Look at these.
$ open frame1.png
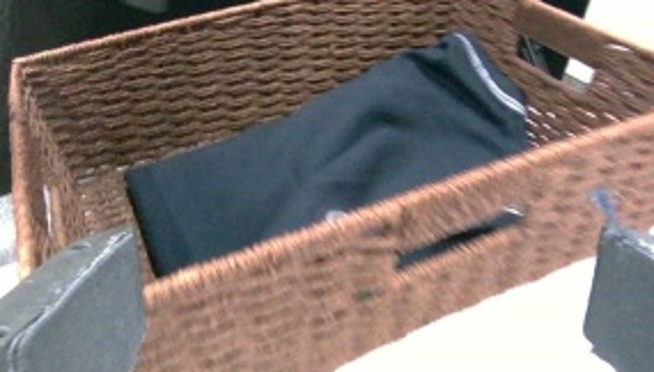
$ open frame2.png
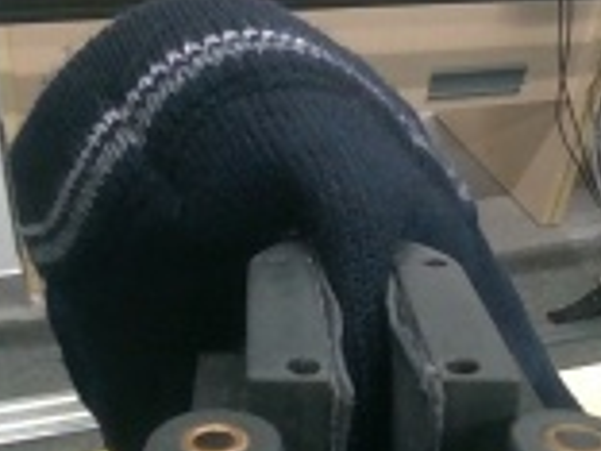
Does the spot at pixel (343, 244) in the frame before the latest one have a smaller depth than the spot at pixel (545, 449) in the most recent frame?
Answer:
No
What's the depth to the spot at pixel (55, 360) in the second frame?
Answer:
57.2 inches
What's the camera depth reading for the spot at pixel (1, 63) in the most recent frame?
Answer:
52.5 inches
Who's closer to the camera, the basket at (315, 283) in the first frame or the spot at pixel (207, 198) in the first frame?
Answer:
The basket at (315, 283) in the first frame
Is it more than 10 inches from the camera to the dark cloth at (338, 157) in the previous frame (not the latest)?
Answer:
Yes
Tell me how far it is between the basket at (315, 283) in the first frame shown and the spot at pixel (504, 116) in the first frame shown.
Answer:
10.5 inches
